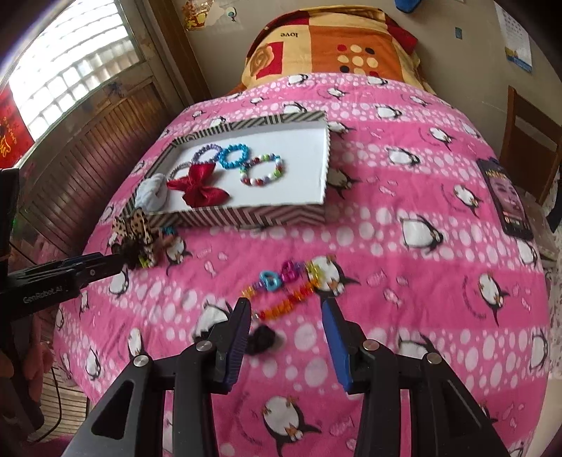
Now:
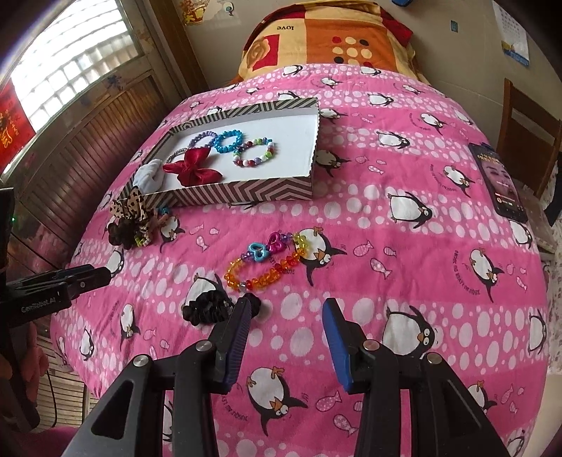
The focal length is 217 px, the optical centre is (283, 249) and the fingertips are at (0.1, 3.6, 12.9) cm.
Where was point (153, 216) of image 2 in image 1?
[158, 237]
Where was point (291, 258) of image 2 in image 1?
[305, 288]
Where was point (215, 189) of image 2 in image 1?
[223, 212]
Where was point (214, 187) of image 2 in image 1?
[222, 210]
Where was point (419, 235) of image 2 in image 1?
[431, 261]
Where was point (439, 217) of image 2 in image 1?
[449, 241]
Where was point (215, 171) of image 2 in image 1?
[221, 189]
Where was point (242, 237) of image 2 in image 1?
[252, 263]
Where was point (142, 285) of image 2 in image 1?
[149, 309]
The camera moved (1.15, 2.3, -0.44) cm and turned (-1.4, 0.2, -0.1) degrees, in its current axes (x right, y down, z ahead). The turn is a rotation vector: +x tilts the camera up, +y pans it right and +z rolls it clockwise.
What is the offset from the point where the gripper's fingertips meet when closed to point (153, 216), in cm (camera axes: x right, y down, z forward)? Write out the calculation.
Match in image 1: (158, 237)
Lens distortion: too large to triangulate
Depth by eye ≈ 25.4 cm
Right of the camera ≈ -17.6 cm
Down from the camera ≈ -4.5 cm
From the fingertips = (right, down, depth) - fingertips = (-17.6, -4.5, 25.4) - (0.1, 3.6, 12.9) = (-17.7, -8.1, 12.5) cm
Between the fingers? no
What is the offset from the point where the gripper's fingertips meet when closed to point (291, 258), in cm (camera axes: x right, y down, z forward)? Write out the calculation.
Match in image 1: (305, 288)
Lens distortion: small
Corrected for the turn = (305, 288) rotated by (1.4, -0.2, 0.1) degrees = (304, 283)
Shift in y = 283 - 258 = 25 px
Pixels from centre = 283 - 249 = 34 px
Depth = (focal length × move down - pixels from centre × move ahead) / shift = (217 × 2.3 - 34 × (-0.44)) / 25 = (499.1 - (-14.96)) / 25 = 514.06 / 25 = 20.6 cm
Right of the camera = (x - centre x) × depth / focal length = (291 - 283) × 20.6 / 217 = 0.8 cm
Down from the camera = (y - centre y) × depth / focal length = (258 - 249) × 20.6 / 217 = 0.9 cm
From the fingertips = (right, down, depth) - fingertips = (0.8, 0.9, 20.6) - (0.1, 3.6, 12.9) = (0.7, -2.7, 7.7) cm
Between the fingers? no
